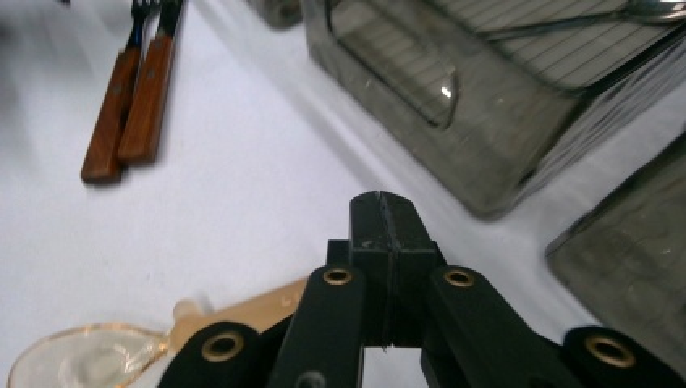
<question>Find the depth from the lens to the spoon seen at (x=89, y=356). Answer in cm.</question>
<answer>~13.5 cm</answer>
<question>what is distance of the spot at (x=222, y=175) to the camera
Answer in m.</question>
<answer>~0.175 m</answer>
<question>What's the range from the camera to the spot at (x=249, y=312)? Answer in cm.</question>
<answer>~11.5 cm</answer>
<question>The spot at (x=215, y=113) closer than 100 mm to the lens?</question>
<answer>nope</answer>
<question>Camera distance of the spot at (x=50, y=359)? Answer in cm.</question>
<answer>~13.6 cm</answer>
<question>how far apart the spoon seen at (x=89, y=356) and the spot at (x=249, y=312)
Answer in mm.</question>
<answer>~75 mm</answer>
